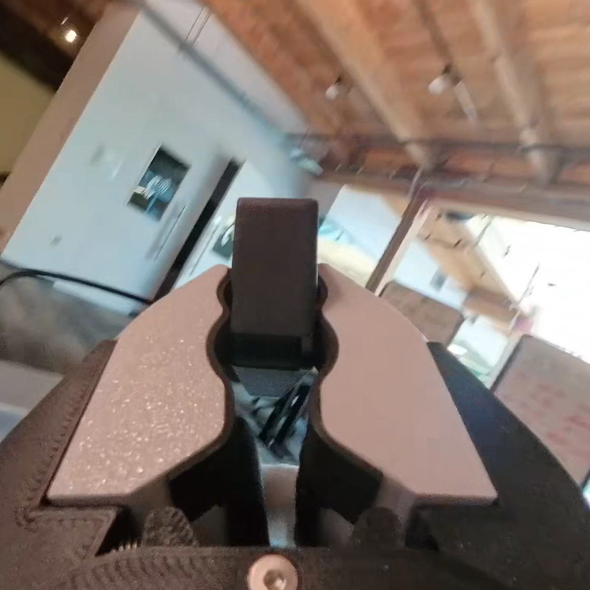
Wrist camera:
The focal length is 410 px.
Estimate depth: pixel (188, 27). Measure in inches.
171.7 in
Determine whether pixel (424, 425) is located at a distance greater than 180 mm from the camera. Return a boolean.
false
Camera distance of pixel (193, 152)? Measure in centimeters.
485.7 cm
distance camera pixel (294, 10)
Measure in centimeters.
381.1 cm
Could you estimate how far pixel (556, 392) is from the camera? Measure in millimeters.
991 mm
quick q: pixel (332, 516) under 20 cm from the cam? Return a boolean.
true
